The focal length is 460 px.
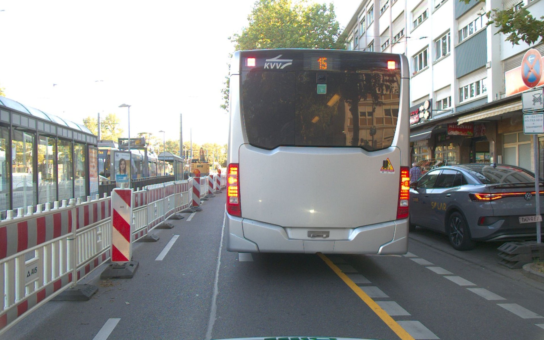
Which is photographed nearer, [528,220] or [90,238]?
[90,238]

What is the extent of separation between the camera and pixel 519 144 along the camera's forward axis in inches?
716

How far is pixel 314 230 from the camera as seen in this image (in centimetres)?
606

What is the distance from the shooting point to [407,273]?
656 cm

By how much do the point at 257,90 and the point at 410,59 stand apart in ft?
7.00

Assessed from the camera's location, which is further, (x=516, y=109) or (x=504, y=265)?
(x=516, y=109)

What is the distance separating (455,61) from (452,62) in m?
0.27

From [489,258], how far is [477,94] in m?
15.0

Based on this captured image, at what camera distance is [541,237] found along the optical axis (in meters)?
7.42

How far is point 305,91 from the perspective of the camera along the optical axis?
6067 millimetres

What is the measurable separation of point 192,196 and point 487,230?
1185cm

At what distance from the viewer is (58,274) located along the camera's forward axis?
4.90m

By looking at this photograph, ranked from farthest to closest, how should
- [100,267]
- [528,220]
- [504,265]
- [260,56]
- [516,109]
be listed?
[516,109]
[528,220]
[504,265]
[100,267]
[260,56]

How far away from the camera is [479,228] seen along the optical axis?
832cm

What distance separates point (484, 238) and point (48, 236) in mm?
7043

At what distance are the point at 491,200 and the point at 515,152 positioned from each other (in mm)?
11896

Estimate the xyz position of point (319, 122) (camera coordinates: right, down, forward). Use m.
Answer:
(0.57, -0.57, 6.08)

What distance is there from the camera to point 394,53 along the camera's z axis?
6.15m

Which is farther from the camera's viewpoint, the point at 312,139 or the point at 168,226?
the point at 168,226

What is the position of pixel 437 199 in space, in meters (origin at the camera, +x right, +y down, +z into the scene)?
(3.45, 0.65, 9.79)

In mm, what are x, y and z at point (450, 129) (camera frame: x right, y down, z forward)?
(7727, -1611, 20341)

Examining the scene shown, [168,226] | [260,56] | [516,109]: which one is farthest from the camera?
[516,109]

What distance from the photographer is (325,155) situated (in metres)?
6.07
